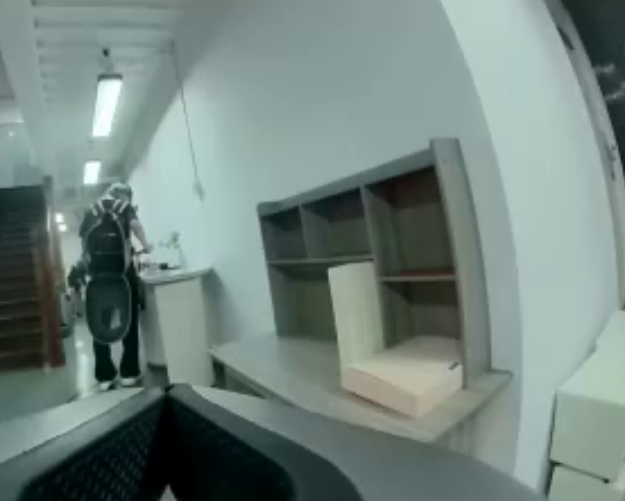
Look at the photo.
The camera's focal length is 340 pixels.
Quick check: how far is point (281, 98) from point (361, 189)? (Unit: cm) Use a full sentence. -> In the real scene, point (281, 98) and point (361, 189) are separated by 63.3 cm, point to point.
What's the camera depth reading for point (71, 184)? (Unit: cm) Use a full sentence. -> Point (71, 184) has a depth from the camera of 294.5 cm.
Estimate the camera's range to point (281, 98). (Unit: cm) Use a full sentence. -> The z-distance from the camera to point (281, 98) is 139.2 cm.
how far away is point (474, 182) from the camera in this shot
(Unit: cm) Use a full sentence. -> Point (474, 182) has a depth from the camera of 90.6 cm.
